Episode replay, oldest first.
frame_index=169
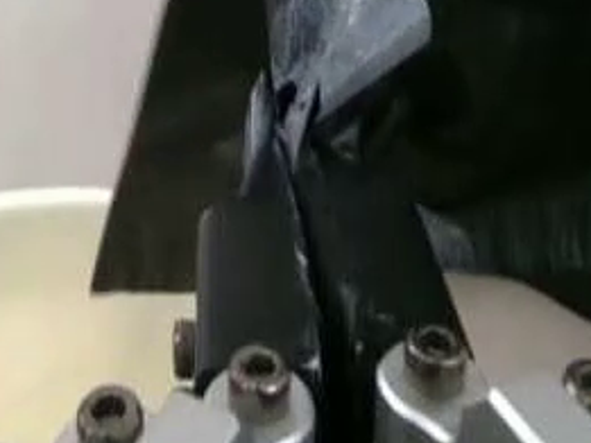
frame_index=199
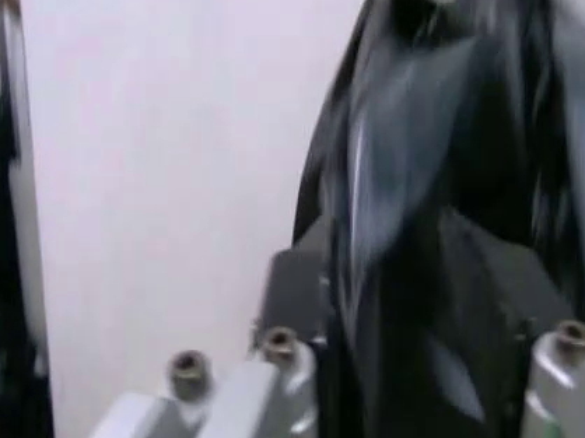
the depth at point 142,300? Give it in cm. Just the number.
68.5
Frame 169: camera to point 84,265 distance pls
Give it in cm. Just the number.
32.5
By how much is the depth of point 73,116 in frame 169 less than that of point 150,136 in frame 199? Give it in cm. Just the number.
10.3
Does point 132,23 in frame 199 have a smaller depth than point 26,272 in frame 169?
No.
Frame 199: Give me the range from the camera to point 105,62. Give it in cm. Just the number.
68.2
